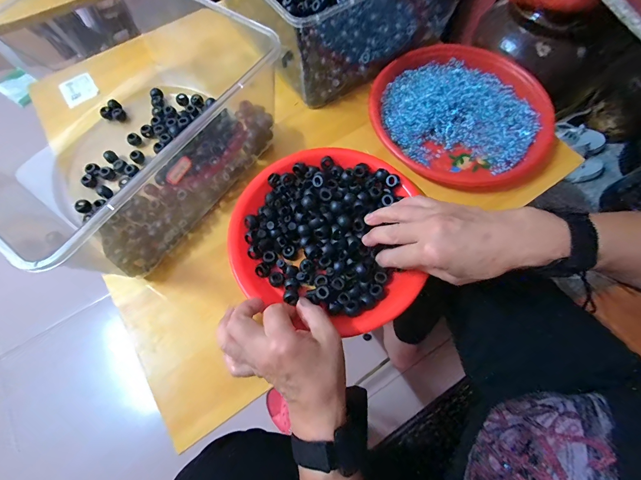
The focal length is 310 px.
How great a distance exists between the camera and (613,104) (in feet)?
2.906

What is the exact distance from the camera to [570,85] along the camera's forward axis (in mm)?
904

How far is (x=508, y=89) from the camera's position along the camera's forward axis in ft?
1.508

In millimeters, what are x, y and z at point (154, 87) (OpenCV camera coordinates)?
(-253, -232, 478)

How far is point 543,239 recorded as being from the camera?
0.853 feet

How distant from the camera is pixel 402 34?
0.453m

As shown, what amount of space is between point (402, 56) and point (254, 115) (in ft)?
0.777

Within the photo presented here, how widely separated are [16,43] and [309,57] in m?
1.311

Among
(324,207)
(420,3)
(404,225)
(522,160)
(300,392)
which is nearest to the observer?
(300,392)

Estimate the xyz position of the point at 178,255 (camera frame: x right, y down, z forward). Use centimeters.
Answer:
(-17.7, 1.9, 39.3)

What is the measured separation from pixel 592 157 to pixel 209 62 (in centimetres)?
106.2

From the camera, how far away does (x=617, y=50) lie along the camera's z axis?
75.1 centimetres

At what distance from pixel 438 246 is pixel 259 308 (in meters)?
0.182

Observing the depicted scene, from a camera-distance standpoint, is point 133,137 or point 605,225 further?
point 133,137

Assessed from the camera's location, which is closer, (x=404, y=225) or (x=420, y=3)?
(x=404, y=225)

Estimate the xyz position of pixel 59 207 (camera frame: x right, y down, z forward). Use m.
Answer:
(-0.338, -0.042, 0.407)

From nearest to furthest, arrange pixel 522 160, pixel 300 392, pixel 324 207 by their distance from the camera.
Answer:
1. pixel 300 392
2. pixel 324 207
3. pixel 522 160

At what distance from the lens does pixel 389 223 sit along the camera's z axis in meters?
0.327

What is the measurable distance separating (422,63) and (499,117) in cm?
14.1

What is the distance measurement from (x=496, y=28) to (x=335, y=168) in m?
0.797

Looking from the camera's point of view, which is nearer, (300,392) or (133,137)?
(300,392)

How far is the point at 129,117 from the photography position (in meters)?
0.477

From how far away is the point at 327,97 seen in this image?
1.507 ft
